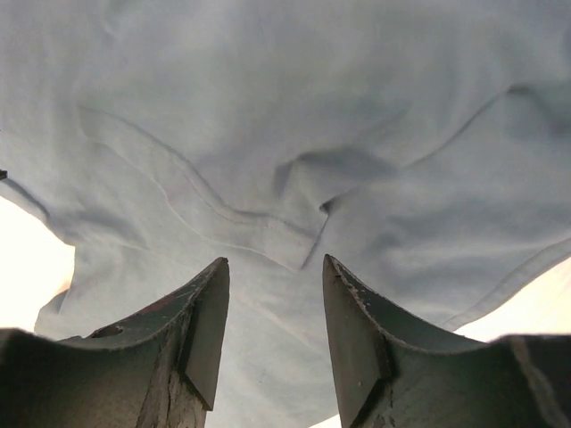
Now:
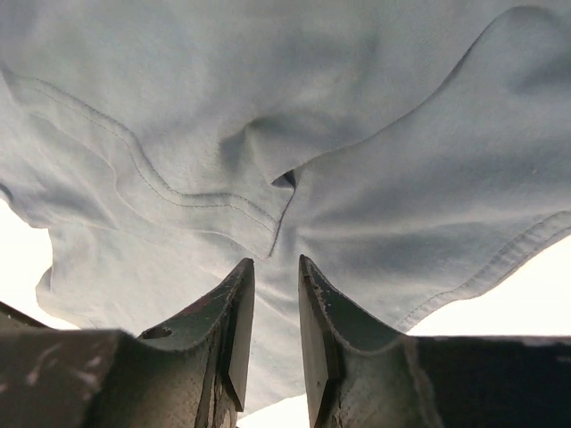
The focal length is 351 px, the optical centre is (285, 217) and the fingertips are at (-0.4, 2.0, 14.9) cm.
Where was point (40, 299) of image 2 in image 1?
[40, 321]
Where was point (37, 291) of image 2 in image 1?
[40, 312]
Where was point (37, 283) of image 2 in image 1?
[44, 304]
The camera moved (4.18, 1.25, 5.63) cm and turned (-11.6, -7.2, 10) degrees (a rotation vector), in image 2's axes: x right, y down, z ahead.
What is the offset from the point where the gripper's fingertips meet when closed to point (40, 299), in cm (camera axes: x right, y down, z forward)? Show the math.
Same point in image 1: (40, 321)
Lens distortion: small
Without the rotation = (40, 321) rotated by (11.6, 7.2, -10) degrees = (123, 275)
Disparity in x = 123 - 40 = 83 px
Pixels from centre = 123 - 285 = -162 px
Depth = (focal length * move right - pixels from centre * move ahead) / disparity = (351 * 4.18 - (-162) * 5.63) / 83 = (1467.18 - (-912.06)) / 83 = 2379.24 / 83 = 28.7 cm
Right of the camera ≈ -20.3 cm
Down from the camera ≈ 6.8 cm
From the fingertips = (right, down, depth) - fingertips = (-20.3, 6.8, 28.7) - (-0.4, 2.0, 14.9) = (-19.9, 4.8, 13.8) cm
Would closing now pinch that exact spot? no
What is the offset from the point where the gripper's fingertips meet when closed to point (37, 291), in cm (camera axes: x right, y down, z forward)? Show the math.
Same point in image 1: (40, 312)
Lens distortion: small
Without the rotation = (40, 312) rotated by (11.6, 7.2, -10) degrees = (120, 268)
Disparity in x = 120 - 37 = 83 px
Pixels from centre = 120 - 285 = -165 px
Depth = (focal length * move right - pixels from centre * move ahead) / disparity = (351 * 4.18 - (-165) * 5.63) / 83 = (1467.18 - (-928.95)) / 83 = 2396.13 / 83 = 28.9 cm
Right of the camera ≈ -20.8 cm
Down from the camera ≈ 6.2 cm
From the fingertips = (right, down, depth) - fingertips = (-20.8, 6.2, 28.9) - (-0.4, 2.0, 14.9) = (-20.4, 4.2, 14.0) cm
Would closing now pinch that exact spot? no
